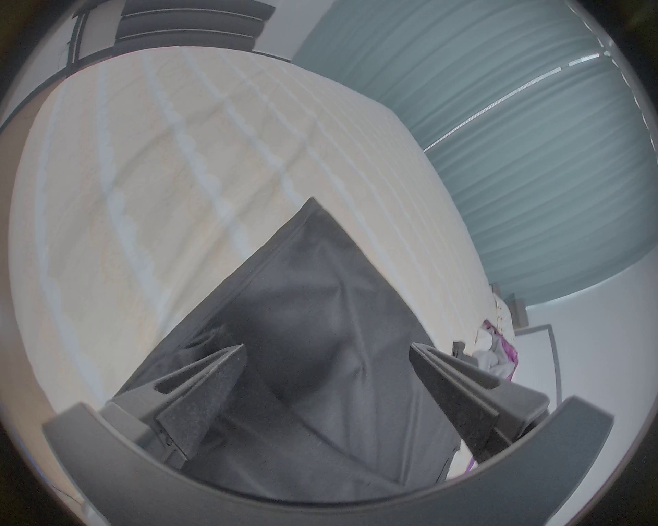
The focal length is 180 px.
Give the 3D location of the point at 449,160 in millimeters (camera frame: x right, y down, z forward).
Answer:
(903, -766, 1055)

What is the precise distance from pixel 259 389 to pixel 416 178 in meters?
0.65

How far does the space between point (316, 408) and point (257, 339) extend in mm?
75

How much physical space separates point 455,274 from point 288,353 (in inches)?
20.71

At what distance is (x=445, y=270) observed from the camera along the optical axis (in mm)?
404

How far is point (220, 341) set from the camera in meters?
0.10

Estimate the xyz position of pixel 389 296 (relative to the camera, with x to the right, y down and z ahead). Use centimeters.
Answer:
(7.6, 4.1, 21.1)

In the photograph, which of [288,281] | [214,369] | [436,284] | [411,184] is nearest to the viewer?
[214,369]

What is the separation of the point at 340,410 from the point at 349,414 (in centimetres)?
1.4

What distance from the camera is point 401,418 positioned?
0.554 ft

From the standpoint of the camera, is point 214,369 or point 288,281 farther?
point 288,281

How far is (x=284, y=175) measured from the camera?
7.10 inches

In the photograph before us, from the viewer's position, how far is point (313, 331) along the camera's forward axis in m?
0.14

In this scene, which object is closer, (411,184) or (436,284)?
(436,284)

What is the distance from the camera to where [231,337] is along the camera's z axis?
10.3 centimetres

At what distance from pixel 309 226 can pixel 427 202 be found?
488 millimetres

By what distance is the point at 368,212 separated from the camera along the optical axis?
0.26m

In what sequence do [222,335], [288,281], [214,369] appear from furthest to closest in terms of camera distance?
[288,281], [222,335], [214,369]

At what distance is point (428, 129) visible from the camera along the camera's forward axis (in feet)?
3.33

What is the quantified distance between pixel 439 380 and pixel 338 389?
0.10 metres

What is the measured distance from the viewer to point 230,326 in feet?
0.35

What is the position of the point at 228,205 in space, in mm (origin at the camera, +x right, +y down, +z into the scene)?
(-84, -48, 135)

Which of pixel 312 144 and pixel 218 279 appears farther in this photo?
pixel 312 144
